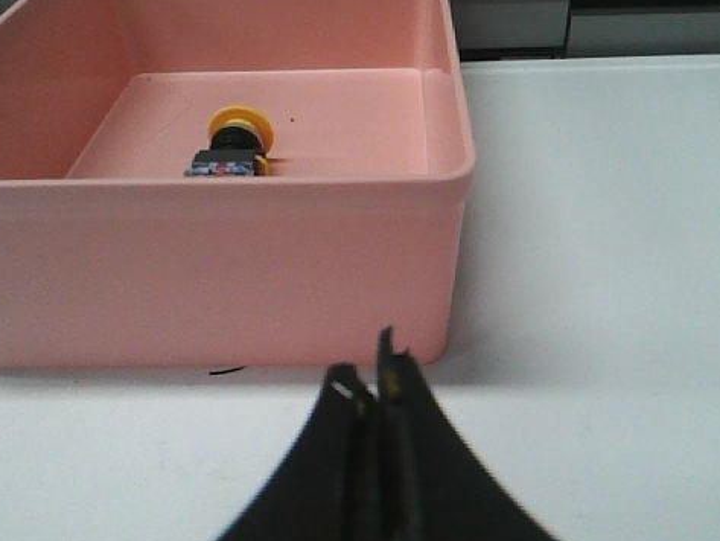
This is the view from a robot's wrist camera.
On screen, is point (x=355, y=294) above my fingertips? yep
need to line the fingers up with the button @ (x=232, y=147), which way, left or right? left
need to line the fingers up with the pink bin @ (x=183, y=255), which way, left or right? left
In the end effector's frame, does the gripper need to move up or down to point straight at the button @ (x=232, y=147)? down
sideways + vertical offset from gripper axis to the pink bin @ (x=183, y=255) left 71 mm, then down 43 mm
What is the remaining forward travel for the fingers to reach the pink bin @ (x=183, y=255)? 161 mm
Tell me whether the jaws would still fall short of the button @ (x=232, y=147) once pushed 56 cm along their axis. nope
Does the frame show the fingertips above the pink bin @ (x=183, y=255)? nope
